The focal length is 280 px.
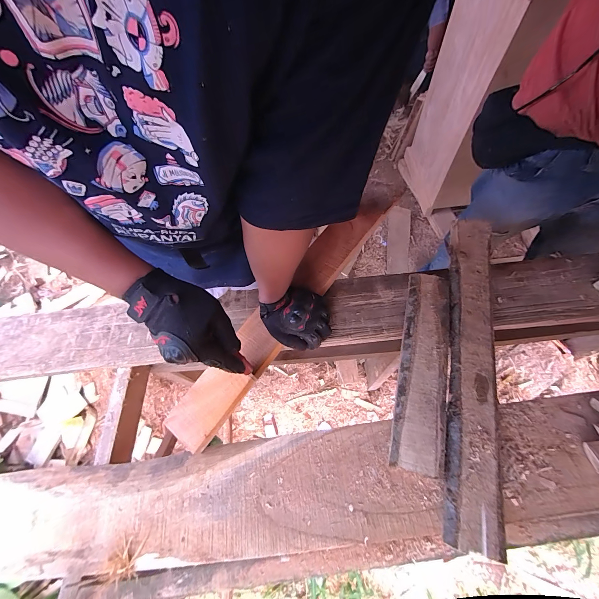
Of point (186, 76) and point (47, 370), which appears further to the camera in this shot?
point (47, 370)

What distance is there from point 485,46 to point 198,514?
1482 millimetres

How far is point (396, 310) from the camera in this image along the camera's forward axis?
2.020 feet

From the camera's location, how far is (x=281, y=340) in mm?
556

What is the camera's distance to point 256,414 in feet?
4.010

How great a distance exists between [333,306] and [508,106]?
60.5 centimetres

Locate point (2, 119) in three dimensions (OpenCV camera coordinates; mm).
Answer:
(-183, -110, 171)

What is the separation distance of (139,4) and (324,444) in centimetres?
56.3

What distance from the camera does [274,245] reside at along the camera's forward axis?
1.174 ft

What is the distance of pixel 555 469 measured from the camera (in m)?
0.451

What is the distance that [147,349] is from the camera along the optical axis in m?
0.617

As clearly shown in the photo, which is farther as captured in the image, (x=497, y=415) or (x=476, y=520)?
(x=497, y=415)

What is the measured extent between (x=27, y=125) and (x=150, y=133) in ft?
0.232

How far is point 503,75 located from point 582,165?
1.579 feet

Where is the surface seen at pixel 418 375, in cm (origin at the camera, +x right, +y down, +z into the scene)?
(22.4, 14.3, 52.4)

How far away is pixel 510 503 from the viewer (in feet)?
1.448

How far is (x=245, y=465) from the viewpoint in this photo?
500mm

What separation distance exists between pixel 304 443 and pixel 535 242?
1.002 metres

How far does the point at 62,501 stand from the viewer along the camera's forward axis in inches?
20.16

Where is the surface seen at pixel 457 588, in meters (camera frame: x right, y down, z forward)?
(0.694, 1.268, 1.217)

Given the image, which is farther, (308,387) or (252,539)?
(308,387)

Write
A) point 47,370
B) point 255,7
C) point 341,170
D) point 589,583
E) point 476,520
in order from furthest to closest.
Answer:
point 589,583 → point 47,370 → point 476,520 → point 341,170 → point 255,7

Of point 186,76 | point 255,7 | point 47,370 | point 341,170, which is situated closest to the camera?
point 255,7
